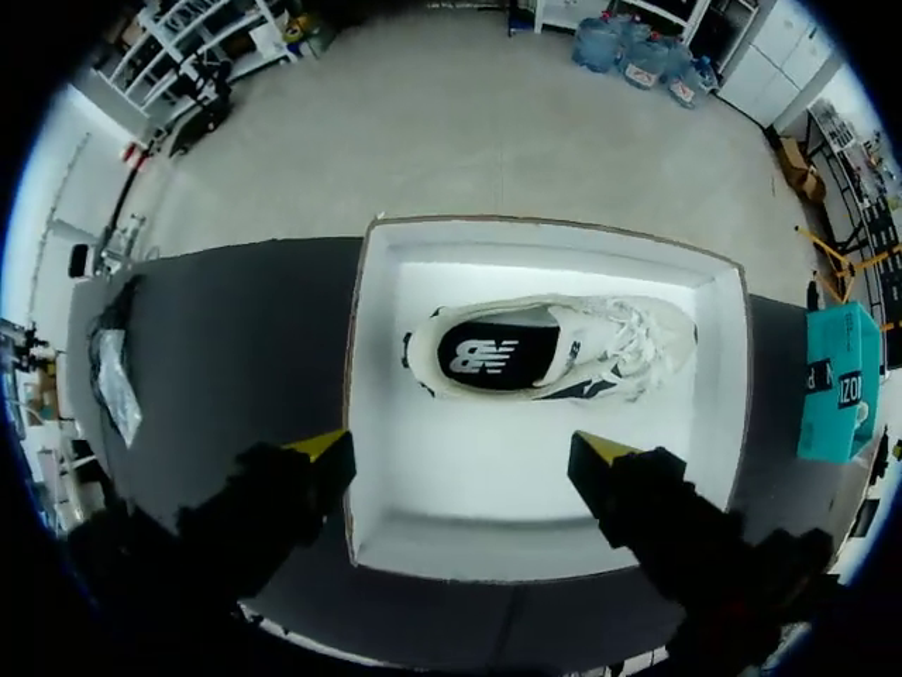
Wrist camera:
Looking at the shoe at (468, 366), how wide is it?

About 7.4 cm

